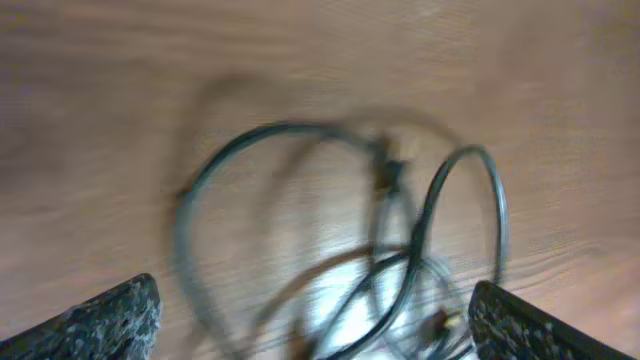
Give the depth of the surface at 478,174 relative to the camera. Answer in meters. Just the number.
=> 0.250
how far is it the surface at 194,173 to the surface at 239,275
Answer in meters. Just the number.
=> 0.055
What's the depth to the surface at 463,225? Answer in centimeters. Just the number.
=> 24.3
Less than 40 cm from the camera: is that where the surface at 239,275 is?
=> Yes.
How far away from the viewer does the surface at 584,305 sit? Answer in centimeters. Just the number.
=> 34.4
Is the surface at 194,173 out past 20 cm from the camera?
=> No.
